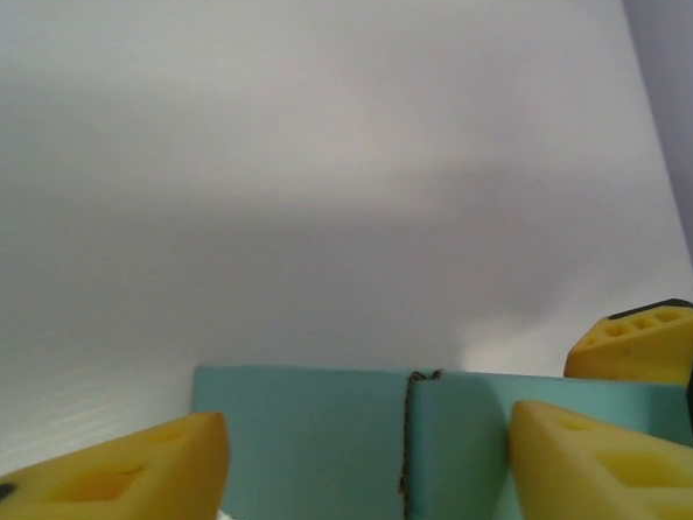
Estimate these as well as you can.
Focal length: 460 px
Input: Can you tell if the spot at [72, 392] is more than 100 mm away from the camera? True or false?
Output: true
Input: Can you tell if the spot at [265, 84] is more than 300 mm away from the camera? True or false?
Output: false
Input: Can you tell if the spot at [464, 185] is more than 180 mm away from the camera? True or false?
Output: true
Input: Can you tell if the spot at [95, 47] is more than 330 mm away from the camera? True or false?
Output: false
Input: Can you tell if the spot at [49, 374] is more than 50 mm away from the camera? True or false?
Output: true
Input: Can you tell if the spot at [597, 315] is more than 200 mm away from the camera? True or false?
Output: true
